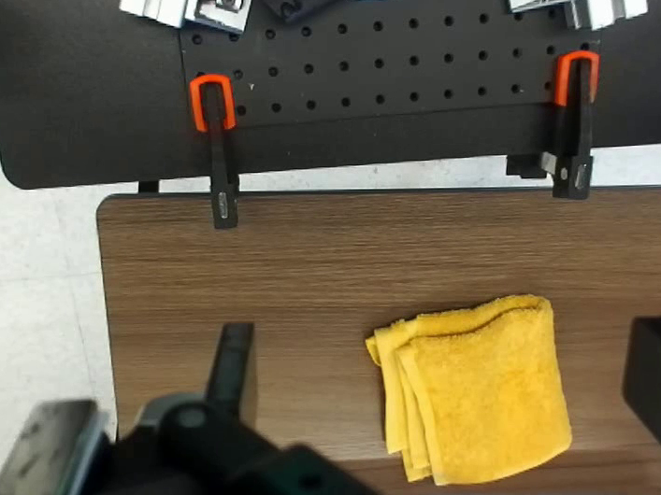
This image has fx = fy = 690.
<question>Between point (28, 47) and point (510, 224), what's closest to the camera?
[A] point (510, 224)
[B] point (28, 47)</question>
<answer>B</answer>
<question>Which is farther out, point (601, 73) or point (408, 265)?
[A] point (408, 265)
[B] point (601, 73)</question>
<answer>A</answer>
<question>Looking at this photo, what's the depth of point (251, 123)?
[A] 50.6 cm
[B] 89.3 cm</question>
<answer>A</answer>
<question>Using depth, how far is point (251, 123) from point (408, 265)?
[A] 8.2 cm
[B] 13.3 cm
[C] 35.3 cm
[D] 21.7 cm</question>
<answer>D</answer>
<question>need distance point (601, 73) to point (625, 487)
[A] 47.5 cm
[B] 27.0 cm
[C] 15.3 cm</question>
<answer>A</answer>
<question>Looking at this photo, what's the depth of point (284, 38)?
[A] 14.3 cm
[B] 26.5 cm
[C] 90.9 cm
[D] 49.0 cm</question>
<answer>D</answer>
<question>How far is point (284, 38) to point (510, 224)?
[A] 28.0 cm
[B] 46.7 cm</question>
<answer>A</answer>
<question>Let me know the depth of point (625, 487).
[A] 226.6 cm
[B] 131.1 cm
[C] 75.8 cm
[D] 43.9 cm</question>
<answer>C</answer>
